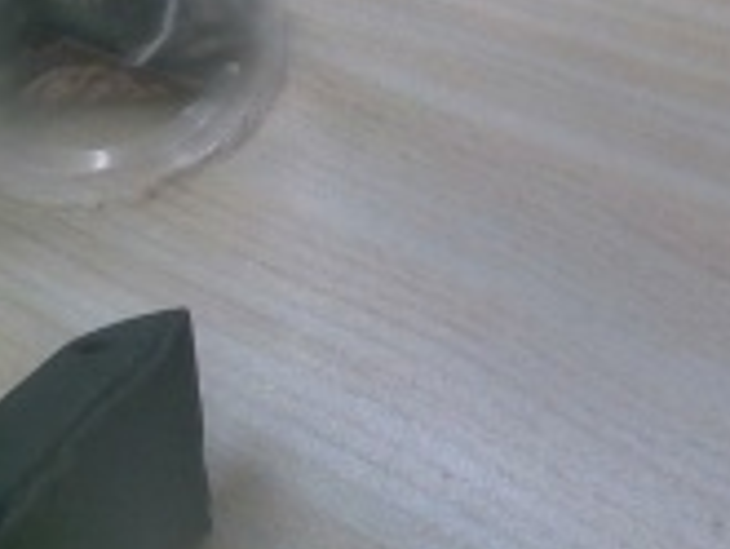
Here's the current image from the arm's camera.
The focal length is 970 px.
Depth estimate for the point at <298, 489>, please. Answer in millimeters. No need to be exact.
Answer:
110 millimetres.
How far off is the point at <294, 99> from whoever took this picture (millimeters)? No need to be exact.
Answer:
138 millimetres.
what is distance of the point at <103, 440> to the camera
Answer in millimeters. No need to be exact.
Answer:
75 millimetres.
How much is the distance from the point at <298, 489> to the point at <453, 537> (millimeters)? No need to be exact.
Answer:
18 millimetres.
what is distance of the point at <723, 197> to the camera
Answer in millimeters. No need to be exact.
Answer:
122 millimetres.
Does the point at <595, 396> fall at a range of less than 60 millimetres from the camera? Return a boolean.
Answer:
False
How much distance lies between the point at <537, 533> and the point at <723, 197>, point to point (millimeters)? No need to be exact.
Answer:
51 millimetres.
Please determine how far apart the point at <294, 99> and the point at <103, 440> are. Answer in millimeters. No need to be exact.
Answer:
74 millimetres.
